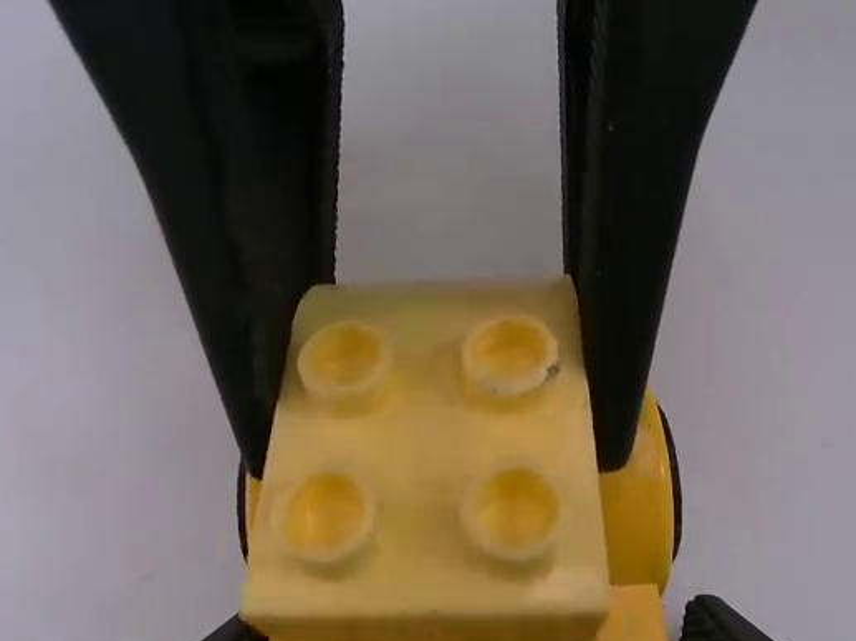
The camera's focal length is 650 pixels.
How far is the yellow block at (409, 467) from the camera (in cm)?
6.9
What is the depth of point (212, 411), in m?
0.124
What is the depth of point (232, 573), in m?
0.107
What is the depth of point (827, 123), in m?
0.170
